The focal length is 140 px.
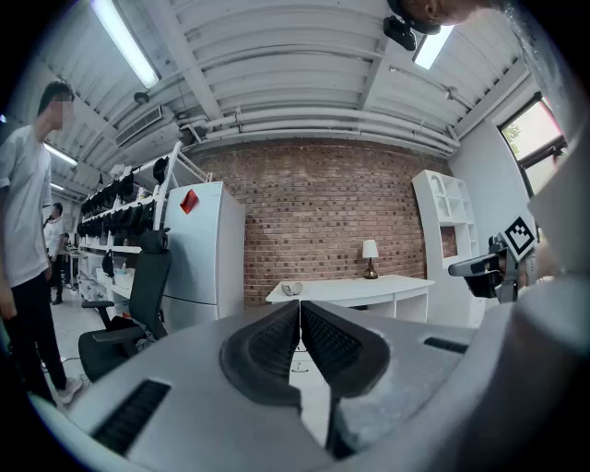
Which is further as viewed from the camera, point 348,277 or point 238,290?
point 348,277

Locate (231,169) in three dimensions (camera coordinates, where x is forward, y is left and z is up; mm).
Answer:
(1559, 814, 818)

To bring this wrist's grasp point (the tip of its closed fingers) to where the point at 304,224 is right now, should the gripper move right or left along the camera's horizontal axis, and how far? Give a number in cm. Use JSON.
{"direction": "right", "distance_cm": 7.4}

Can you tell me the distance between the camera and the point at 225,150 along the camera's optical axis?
1612 millimetres

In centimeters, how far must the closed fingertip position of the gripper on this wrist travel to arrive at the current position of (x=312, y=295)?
81.4

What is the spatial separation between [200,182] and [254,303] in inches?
57.57

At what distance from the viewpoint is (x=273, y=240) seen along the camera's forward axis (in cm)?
141.8

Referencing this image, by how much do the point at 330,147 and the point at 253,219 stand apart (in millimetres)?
1317

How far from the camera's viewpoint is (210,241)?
81.4cm

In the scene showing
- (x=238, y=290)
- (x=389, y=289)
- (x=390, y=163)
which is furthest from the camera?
(x=390, y=163)

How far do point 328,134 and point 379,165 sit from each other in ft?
2.588

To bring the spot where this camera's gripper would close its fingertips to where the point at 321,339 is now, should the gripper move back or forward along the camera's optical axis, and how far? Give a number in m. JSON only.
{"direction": "back", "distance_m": 0.032}

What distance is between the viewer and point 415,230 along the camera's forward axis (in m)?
1.420

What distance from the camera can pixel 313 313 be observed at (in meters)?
0.087

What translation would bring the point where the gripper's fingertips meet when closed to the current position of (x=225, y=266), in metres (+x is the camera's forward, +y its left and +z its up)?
(0.827, 0.529, -0.185)

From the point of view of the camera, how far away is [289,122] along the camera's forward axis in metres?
1.353

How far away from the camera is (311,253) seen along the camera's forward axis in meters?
1.394

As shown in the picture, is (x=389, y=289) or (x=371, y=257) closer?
(x=389, y=289)

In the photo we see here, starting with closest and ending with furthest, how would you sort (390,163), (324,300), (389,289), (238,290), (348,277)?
(324,300), (389,289), (238,290), (348,277), (390,163)

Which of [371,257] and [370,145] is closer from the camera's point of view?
[371,257]

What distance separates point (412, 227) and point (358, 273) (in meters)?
0.932

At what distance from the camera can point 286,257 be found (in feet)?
4.558

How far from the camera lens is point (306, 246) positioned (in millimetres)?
1406

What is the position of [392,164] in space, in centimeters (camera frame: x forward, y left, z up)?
(156.5, -130.3, 95.5)

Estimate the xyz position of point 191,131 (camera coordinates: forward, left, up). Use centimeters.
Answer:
(132.3, 139.8, 136.8)

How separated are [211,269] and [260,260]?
24.54 inches

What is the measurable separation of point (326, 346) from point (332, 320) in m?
0.020
